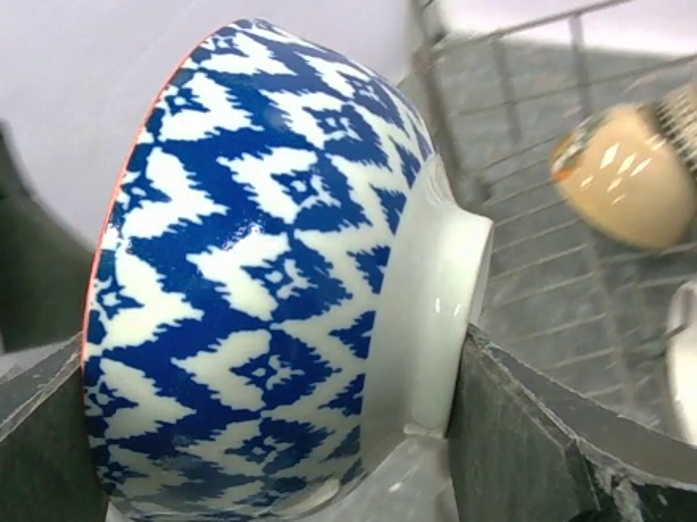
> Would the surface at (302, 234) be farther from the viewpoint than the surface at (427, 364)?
No
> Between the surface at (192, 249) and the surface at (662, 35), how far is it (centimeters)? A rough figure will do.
81 centimetres
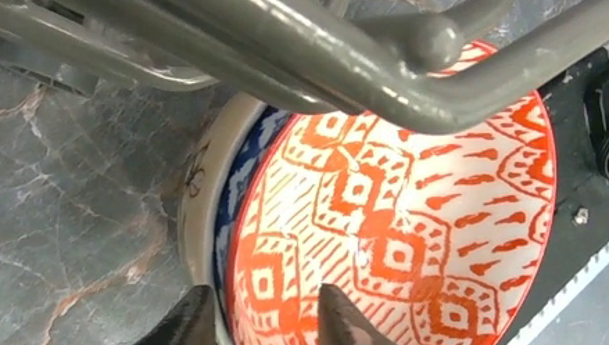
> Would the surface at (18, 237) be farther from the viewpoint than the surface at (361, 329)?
Yes
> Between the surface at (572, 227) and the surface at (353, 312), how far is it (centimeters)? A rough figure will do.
27 centimetres
